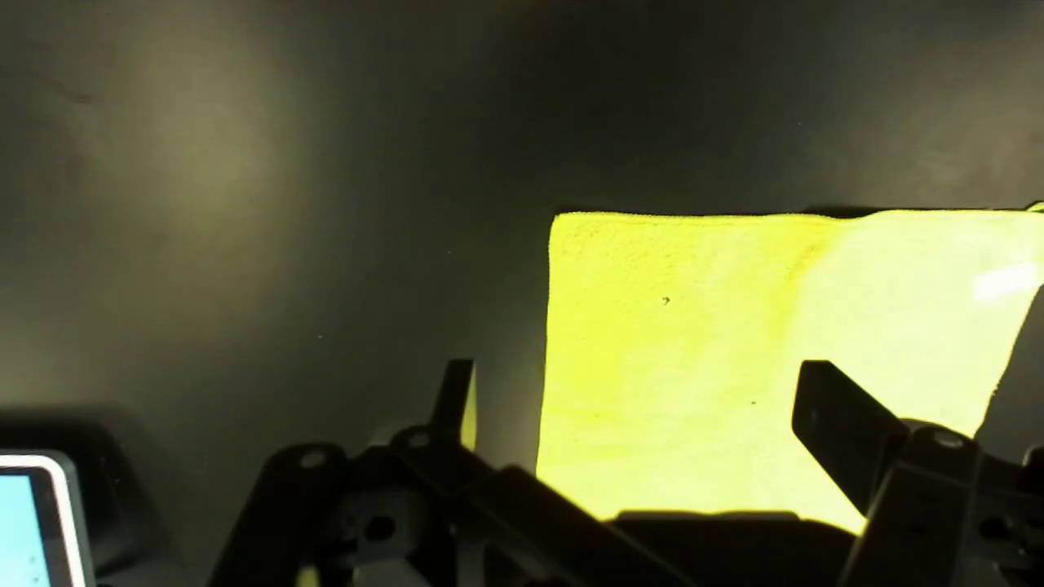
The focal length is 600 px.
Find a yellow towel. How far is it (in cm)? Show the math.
Pixel: (697, 302)
Opposite edges: (546, 371), (1002, 371)
Size in the image = 1002 - 546 = 456 px
Actual size: about 31.2 cm
Depth = focal length * actual size / size in the image = 600 * 31.2 / 456 = 41.1 cm
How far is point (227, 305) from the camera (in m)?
0.430
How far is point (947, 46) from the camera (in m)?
0.330
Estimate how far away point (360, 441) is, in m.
0.473
